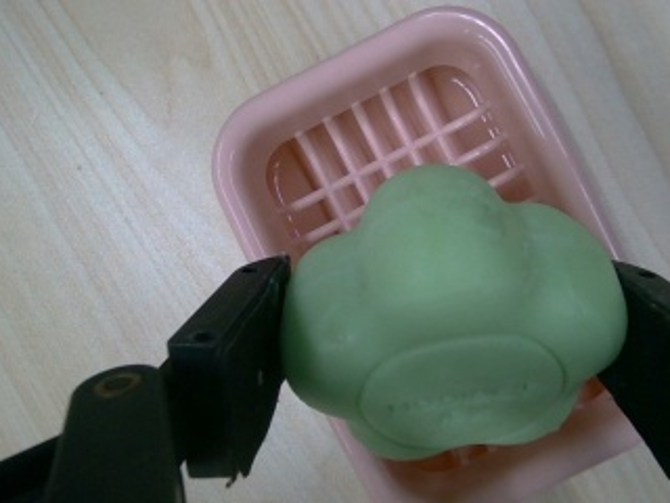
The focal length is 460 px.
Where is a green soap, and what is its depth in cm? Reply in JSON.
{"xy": [455, 319], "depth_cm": 6.6}
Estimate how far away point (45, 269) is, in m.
0.151
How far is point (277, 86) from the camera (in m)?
0.115
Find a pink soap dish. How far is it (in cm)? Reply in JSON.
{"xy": [423, 99], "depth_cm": 12.5}
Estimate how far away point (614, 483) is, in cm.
14.4
